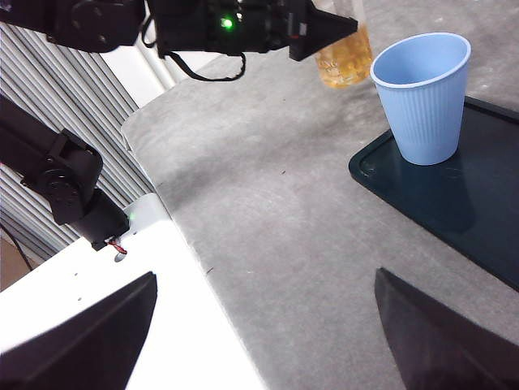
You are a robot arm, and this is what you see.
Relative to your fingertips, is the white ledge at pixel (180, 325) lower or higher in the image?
lower

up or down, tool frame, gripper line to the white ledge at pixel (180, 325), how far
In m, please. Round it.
down by 0.18 m

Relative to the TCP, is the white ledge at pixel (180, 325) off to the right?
no

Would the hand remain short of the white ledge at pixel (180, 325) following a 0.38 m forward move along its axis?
no

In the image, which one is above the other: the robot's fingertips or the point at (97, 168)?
the point at (97, 168)

